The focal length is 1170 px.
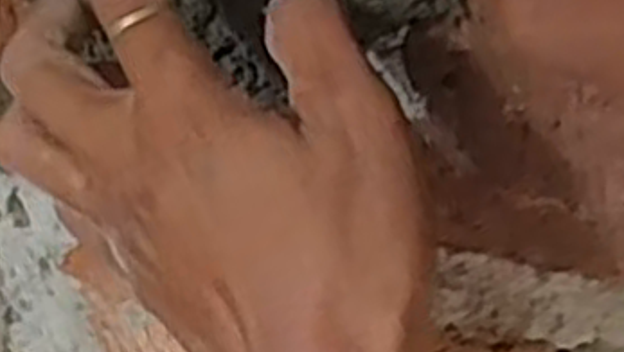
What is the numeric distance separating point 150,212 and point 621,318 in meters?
0.175

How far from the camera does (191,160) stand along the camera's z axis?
29.5 cm

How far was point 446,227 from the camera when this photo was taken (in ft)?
1.325

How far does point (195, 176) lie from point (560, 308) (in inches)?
6.38

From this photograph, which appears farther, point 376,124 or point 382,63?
point 382,63

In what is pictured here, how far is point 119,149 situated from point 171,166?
1.9 centimetres

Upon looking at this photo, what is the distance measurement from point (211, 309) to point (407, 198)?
0.057 meters

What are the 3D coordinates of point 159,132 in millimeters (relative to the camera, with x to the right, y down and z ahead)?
(-39, -11, 300)

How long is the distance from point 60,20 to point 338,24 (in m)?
0.081

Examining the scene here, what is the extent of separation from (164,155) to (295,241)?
4.1 centimetres

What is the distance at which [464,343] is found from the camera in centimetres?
41.8

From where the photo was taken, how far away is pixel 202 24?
0.368 meters

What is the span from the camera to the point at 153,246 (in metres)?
0.309

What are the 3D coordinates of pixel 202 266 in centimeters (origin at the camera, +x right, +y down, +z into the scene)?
(-2.8, 2.3, 29.7)

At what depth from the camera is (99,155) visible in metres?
0.314

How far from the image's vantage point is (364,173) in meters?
0.289

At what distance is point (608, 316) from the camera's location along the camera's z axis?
40.1 cm

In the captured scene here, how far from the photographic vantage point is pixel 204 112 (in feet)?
0.967

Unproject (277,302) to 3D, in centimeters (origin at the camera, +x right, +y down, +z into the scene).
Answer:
(-0.9, 3.1, 29.0)
